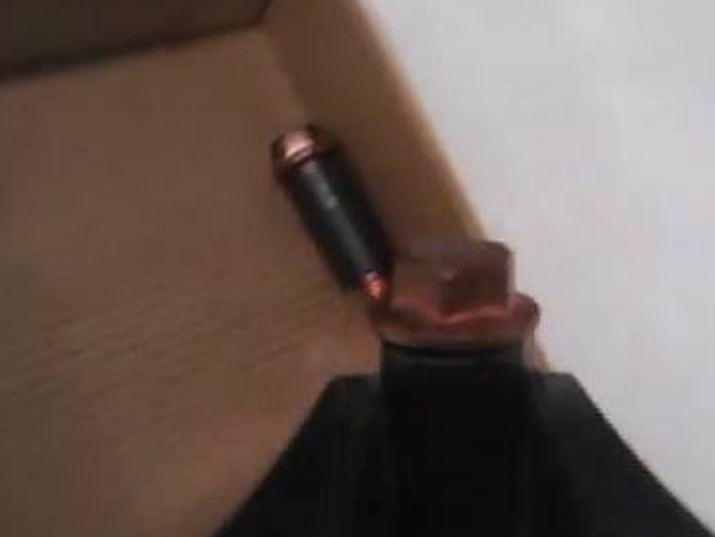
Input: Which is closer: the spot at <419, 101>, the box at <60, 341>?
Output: Between the spot at <419, 101> and the box at <60, 341>, the one more in the foreground is the box at <60, 341>.
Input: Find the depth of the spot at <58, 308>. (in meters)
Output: The estimated depth of the spot at <58, 308> from the camera is 0.228 m.
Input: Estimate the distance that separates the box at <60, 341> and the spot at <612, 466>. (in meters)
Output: distance from the box at <60, 341> to the spot at <612, 466> is roughly 0.162 m
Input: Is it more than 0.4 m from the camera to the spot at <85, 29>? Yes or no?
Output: no
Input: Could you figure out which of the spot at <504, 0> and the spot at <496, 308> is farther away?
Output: Of the spot at <504, 0> and the spot at <496, 308>, the camera is farther from the spot at <504, 0>.
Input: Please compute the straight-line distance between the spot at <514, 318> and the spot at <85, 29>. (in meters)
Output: The estimated distance from the spot at <85, 29> to the spot at <514, 318> is 0.169 m.
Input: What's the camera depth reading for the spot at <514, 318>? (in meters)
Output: From the viewpoint of this photo, the spot at <514, 318> is 0.103 m away.
